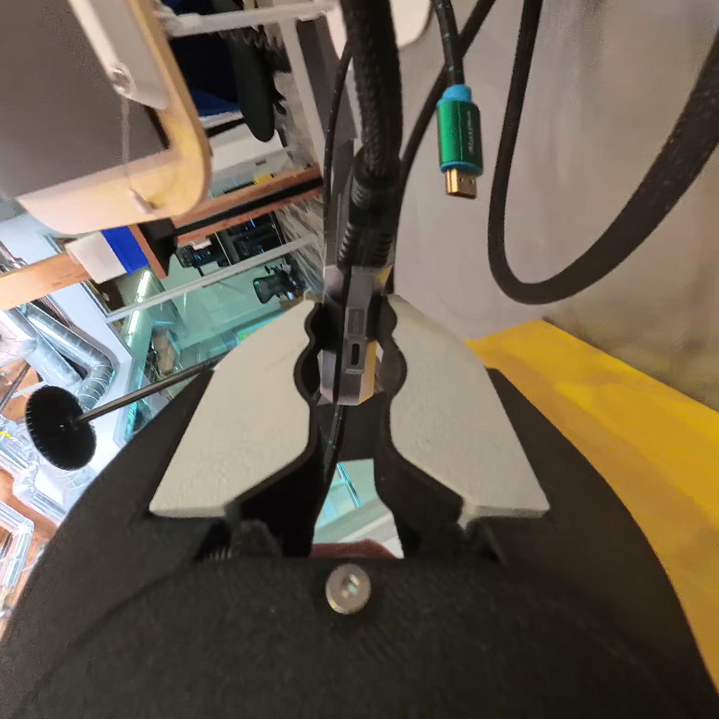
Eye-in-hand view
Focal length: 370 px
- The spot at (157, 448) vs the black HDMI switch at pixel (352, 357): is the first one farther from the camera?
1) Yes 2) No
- 2) No
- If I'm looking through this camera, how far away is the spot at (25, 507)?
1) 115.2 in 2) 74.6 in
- 1) 115.2 in
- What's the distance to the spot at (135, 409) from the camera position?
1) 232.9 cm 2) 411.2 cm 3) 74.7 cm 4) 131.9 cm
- 2) 411.2 cm
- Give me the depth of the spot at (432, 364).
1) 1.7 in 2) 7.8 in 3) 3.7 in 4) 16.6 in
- 3) 3.7 in
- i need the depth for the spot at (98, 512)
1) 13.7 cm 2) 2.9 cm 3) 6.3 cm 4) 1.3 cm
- 3) 6.3 cm
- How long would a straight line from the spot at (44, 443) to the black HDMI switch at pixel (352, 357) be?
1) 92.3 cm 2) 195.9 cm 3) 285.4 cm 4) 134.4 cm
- 2) 195.9 cm
